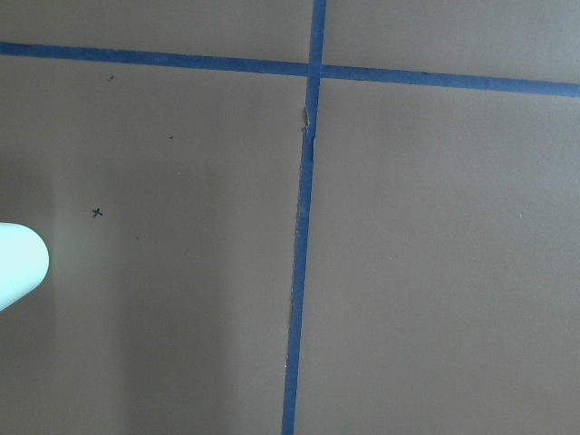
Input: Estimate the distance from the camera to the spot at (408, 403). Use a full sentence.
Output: The distance between the lens and the spot at (408, 403) is 35cm.
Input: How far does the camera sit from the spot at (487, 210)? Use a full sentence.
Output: In camera coordinates, the spot at (487, 210) has a depth of 34cm.
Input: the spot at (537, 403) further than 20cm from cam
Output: Yes
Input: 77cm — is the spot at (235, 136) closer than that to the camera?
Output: Yes
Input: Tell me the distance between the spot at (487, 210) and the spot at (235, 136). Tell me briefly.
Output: The spot at (487, 210) and the spot at (235, 136) are 21cm apart.
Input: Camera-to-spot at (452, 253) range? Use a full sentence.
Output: Seen from the camera, the spot at (452, 253) lies at a depth of 34cm.
